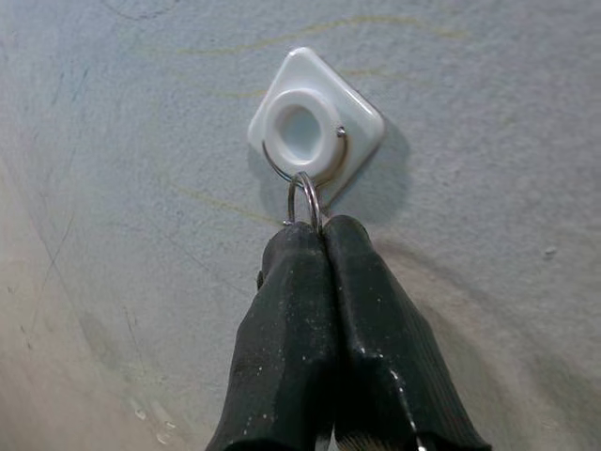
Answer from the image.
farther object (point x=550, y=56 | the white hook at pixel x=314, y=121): The white hook at pixel x=314, y=121.
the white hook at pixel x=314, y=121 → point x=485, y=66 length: 4.7 cm.
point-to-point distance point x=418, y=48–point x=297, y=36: 3.7 cm.
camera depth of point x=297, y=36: 11.2 cm.
